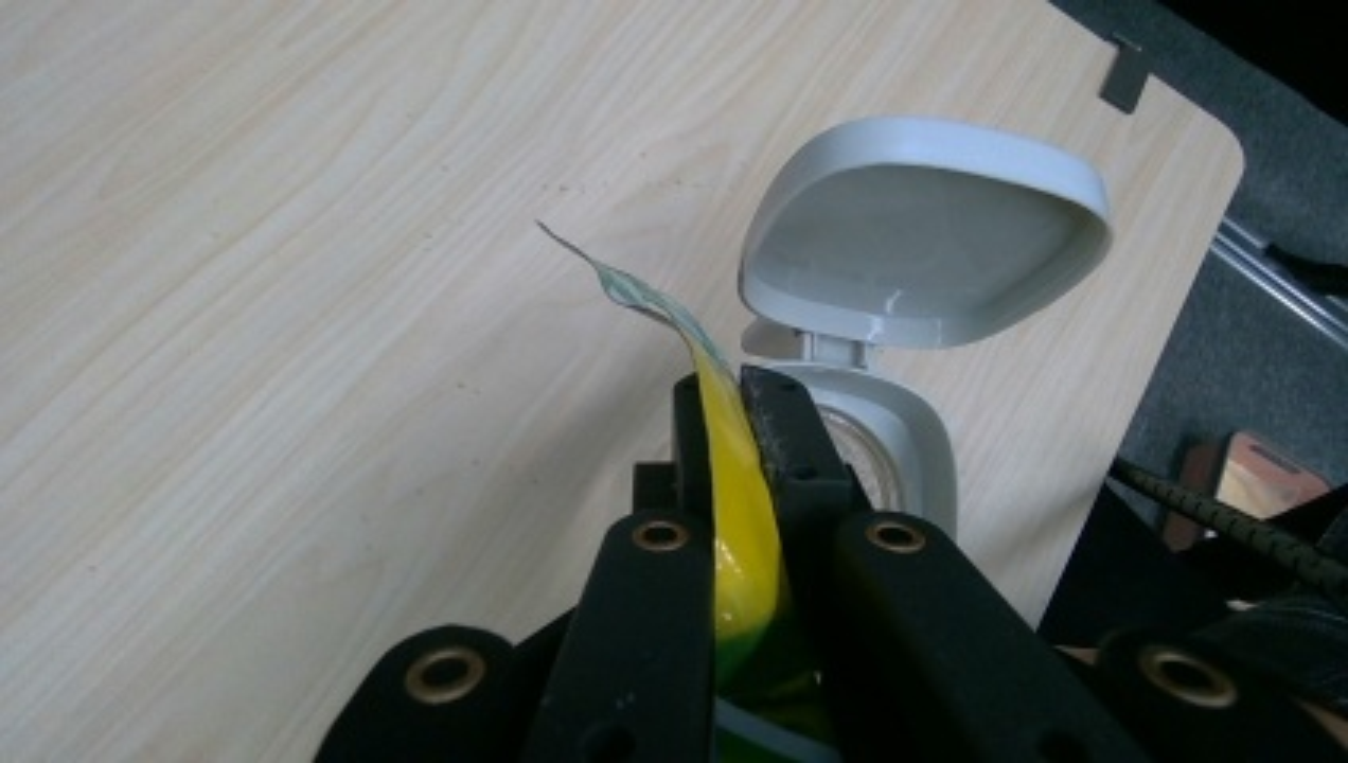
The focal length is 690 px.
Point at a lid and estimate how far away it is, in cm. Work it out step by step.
Position in the image: (929, 230)
Edges: (758, 213), (1101, 256)
Span in pixels = √((1101 − 758)² + (256 − 213)²) = 346 px
True span ≈ 7.5 cm
Depth = focal length × true span / span in pixels = 690 × 7.5 / 346 = 15.0 cm
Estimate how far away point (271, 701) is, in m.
0.239
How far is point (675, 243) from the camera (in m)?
0.315
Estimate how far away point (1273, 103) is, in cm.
124.7
